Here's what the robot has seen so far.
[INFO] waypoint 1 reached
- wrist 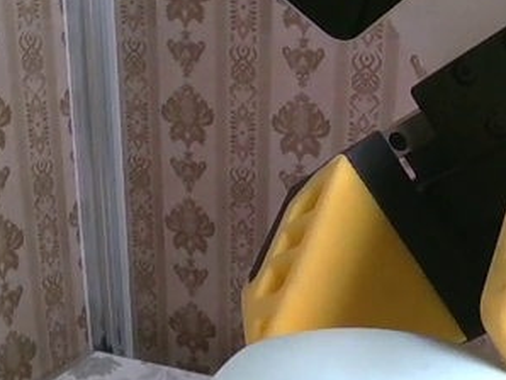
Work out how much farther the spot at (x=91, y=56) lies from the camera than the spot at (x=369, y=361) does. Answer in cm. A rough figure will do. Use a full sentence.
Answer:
The depth offset of the spot at (x=91, y=56) relative to the spot at (x=369, y=361) is 74 cm.
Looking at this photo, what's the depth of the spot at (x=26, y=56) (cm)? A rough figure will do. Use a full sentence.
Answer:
The photo places the spot at (x=26, y=56) at a depth of 76 cm.
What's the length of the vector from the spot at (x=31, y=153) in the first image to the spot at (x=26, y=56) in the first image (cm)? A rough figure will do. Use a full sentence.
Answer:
The distance separating the spot at (x=31, y=153) in the first image and the spot at (x=26, y=56) in the first image is roughly 10 cm.
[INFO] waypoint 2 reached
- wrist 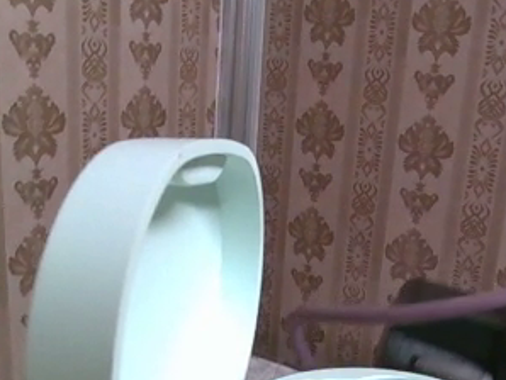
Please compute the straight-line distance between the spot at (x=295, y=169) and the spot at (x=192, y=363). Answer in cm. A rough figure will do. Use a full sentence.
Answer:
The spot at (x=192, y=363) lies at a distance from the spot at (x=295, y=169) of about 78 cm.
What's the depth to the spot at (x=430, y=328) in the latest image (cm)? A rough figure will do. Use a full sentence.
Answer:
The distance from the camera to the spot at (x=430, y=328) in the latest image comes out to 28 cm.
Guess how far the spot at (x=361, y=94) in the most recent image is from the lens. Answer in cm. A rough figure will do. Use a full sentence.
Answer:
The depth of the spot at (x=361, y=94) in the most recent image is 79 cm.
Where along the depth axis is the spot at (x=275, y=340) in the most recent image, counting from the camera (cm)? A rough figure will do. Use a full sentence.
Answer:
The spot at (x=275, y=340) in the most recent image is at a depth of 92 cm.
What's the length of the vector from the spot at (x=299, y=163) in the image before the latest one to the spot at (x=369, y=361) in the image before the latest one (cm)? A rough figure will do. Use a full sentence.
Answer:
distance from the spot at (x=299, y=163) in the image before the latest one to the spot at (x=369, y=361) in the image before the latest one is roughly 68 cm
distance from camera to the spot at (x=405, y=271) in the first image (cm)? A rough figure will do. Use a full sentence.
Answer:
The distance from the camera to the spot at (x=405, y=271) in the first image is 16 cm.
